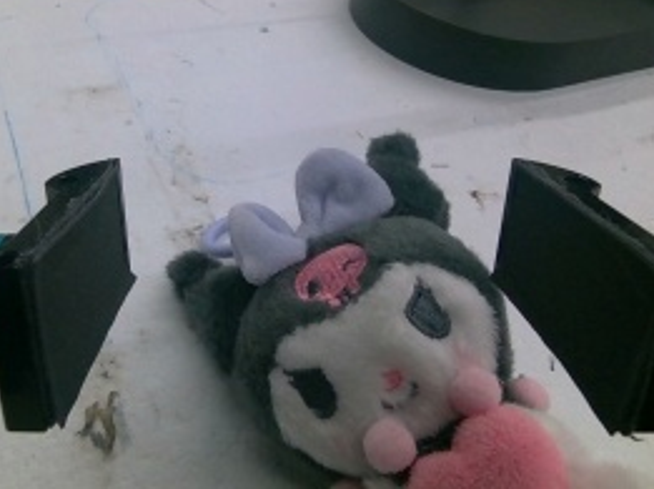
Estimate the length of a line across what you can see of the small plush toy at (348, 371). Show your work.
Physical size: about 6.1 cm
Edges: (263, 420), (496, 288)
Apparent size = sqrt((496 - 263)^2 + (420 - 288)^2) = 268 px
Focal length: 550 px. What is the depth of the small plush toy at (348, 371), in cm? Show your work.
Depth = focal length * physical size / apparent size = 550 * 6.1 / 268 = 12.5 cm
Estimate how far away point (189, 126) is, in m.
0.24
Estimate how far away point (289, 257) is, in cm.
14.0
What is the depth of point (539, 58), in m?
0.28
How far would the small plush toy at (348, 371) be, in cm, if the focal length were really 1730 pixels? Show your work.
Depth = focal length * physical size / apparent size = 1730 * 6.1 / 268 = 39.4 cm
